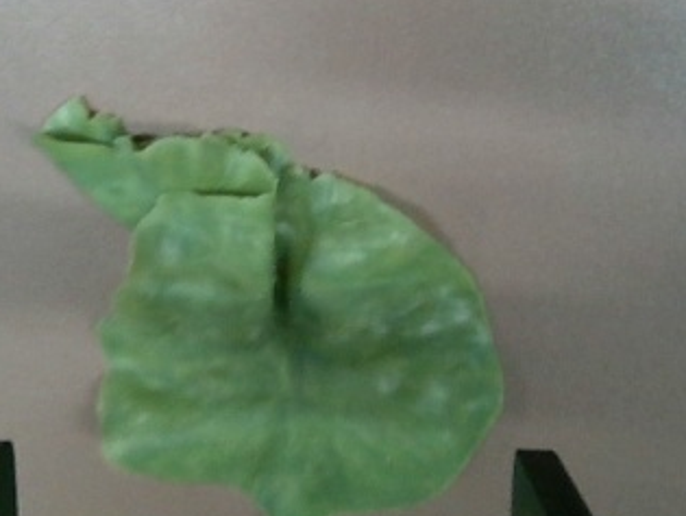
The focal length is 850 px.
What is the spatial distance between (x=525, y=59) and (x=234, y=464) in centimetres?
13.8

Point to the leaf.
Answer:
(288, 336)

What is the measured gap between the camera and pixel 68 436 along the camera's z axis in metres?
0.255

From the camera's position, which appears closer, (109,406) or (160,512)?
(109,406)

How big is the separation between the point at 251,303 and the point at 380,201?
44 millimetres

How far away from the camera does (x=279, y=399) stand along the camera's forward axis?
9.34 inches

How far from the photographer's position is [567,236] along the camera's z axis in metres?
0.237

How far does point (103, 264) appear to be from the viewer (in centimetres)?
23.7

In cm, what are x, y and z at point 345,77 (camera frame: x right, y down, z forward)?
(0.1, -4.8, 22.1)

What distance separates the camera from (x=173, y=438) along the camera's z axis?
0.788ft

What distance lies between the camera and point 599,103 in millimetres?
225

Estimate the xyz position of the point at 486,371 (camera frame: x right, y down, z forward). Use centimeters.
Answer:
(4.0, 3.1, 24.1)

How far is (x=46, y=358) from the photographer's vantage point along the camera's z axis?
0.246 metres

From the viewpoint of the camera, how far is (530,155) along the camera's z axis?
0.753 ft

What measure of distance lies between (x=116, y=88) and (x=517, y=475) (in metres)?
0.141

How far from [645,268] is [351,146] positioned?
0.090 meters

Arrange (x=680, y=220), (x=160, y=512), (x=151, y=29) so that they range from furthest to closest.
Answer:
(x=160, y=512) → (x=680, y=220) → (x=151, y=29)

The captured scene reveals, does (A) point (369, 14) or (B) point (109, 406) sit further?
(B) point (109, 406)
